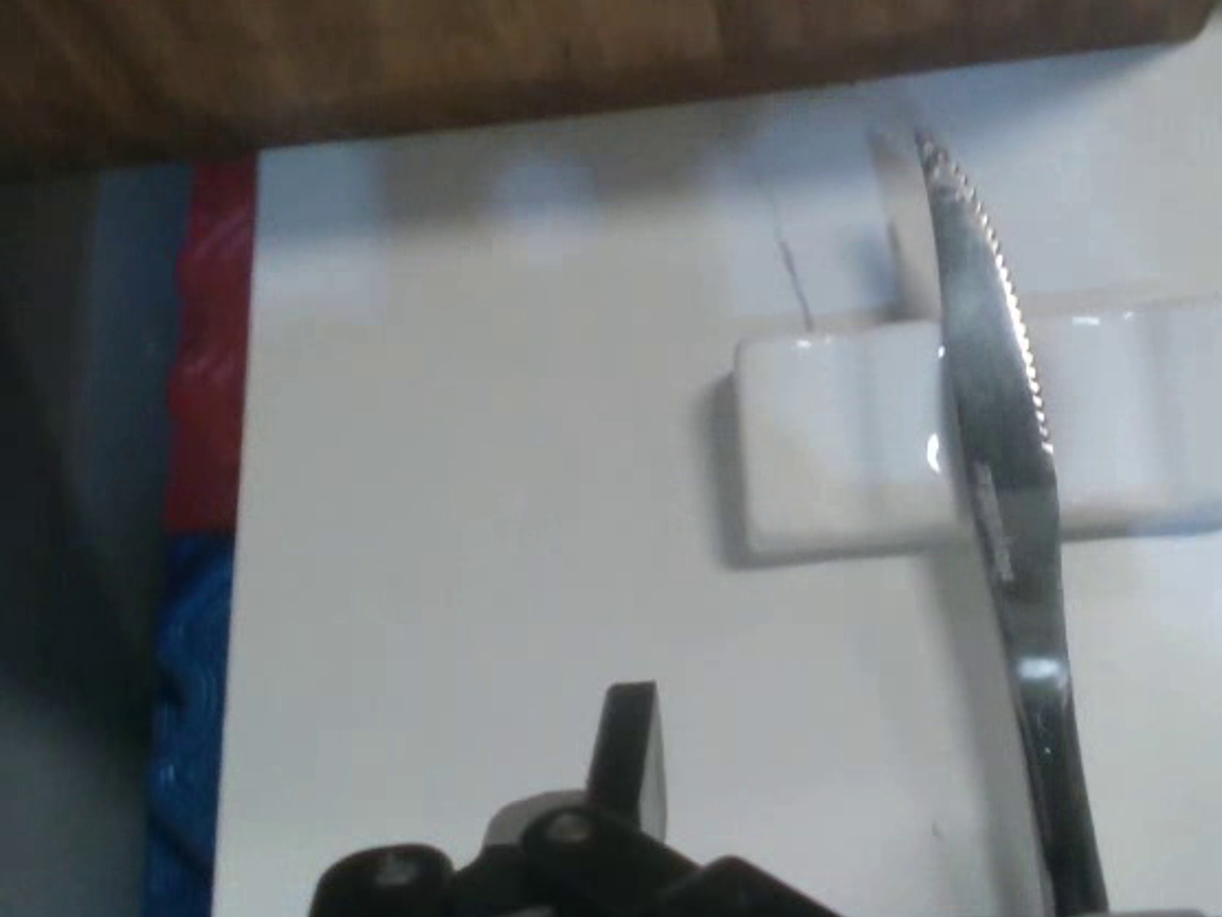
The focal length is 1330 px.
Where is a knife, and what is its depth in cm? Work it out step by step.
Position in the image: (1007, 462)
Opposite edges: (979, 528), (1059, 514)
Span in pixels = sqrt((1059 - 979)**2 + (528 - 514)**2) = 81 px
Real span ~ 1.6 cm
Depth = focal length * real span / span in pixels = 1330 * 1.6 / 81 = 26.3 cm
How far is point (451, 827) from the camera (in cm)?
27.1
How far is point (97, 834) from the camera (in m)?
0.49
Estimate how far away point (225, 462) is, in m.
0.53
